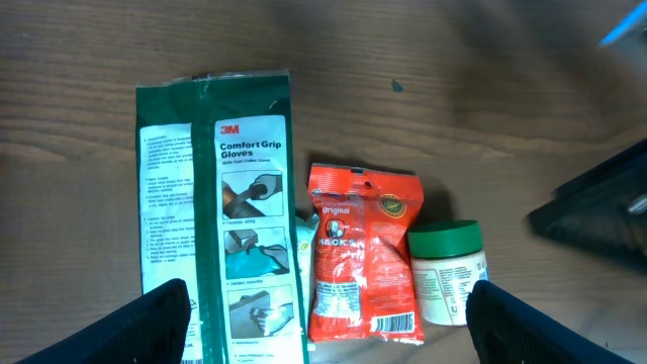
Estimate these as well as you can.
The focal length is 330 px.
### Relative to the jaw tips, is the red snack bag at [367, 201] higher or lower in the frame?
In the frame, the red snack bag at [367, 201] appears higher than the jaw tips.

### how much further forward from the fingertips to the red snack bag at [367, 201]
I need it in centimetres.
The gripper's remaining advance to be level with the red snack bag at [367, 201] is 19.3 centimetres.

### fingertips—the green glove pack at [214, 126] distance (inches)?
The green glove pack at [214, 126] is located 8.8 inches from the end effector's fingertips.

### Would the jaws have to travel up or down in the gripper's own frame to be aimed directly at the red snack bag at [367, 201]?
In the gripper frame, the vertical direction toward the red snack bag at [367, 201] is down.

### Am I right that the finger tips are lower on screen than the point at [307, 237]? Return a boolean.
True.

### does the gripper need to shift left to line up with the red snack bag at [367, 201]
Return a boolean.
False

